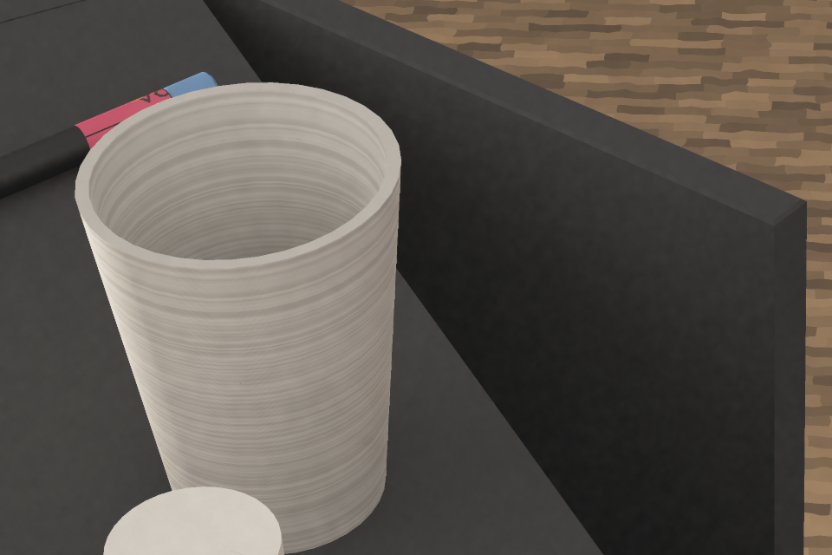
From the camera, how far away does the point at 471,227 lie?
82.4cm

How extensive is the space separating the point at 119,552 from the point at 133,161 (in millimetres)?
174

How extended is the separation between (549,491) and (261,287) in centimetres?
10.4

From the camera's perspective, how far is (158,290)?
0.589 meters

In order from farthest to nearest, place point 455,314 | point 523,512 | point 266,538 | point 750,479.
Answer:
point 455,314
point 750,479
point 523,512
point 266,538

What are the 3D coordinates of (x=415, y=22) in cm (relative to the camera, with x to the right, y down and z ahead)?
(-0.1, -30.7, 338.0)

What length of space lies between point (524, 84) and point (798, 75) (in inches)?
97.35

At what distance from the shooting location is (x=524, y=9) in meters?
3.385

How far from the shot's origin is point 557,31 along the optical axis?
3.340 meters

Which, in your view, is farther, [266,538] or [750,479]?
[750,479]

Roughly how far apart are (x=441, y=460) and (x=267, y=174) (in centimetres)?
8.0

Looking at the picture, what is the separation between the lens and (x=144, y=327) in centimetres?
60.2

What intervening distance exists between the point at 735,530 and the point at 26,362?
220 mm

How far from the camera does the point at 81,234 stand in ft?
2.458

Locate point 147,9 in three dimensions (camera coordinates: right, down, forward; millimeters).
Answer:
(-80, -80, 841)

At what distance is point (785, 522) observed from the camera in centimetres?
79.6

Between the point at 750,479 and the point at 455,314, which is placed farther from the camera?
the point at 455,314

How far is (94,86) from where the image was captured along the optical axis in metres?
0.809

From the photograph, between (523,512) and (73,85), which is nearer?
(523,512)

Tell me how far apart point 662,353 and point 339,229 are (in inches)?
8.72

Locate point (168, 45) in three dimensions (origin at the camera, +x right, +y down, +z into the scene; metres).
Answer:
(-0.073, -0.068, 0.824)

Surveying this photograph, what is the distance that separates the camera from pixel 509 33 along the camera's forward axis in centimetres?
334.5

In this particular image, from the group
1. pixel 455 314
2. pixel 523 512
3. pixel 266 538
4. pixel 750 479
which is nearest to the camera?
pixel 266 538
